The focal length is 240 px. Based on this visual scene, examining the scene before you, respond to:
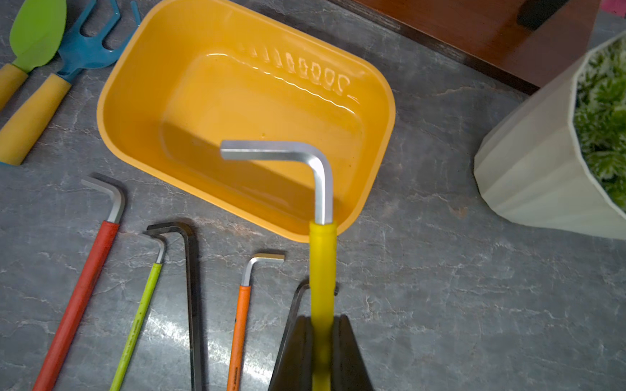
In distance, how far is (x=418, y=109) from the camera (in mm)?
284

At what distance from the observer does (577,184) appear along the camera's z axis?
15.7cm

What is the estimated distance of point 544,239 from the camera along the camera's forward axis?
26.4 centimetres

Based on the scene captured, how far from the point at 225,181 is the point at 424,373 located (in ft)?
0.923

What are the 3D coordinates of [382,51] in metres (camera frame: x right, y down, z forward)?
(0.085, -0.165, 0.294)

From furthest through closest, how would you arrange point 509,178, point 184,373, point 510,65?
point 510,65 → point 184,373 → point 509,178

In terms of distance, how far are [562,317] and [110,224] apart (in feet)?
1.600

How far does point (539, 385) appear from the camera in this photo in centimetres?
24.8

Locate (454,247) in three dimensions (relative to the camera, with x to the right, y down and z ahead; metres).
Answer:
(0.154, 0.053, 0.261)

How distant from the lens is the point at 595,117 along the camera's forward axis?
155 millimetres

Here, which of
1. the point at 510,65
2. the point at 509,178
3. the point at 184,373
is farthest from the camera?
the point at 510,65

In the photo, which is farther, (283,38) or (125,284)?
(125,284)

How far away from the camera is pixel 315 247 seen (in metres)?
0.082

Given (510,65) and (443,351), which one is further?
(510,65)

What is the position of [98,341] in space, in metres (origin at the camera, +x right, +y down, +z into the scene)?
(-0.214, 0.137, 0.245)

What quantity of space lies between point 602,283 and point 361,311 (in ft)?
0.883

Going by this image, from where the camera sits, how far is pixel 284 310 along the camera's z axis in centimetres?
25.1

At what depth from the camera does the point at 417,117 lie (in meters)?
0.283

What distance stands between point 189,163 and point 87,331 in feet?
0.609

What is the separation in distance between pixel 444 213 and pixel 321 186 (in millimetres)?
233

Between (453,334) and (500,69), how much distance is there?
0.929 ft

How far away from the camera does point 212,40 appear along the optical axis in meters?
0.274

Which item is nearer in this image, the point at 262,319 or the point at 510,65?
the point at 262,319
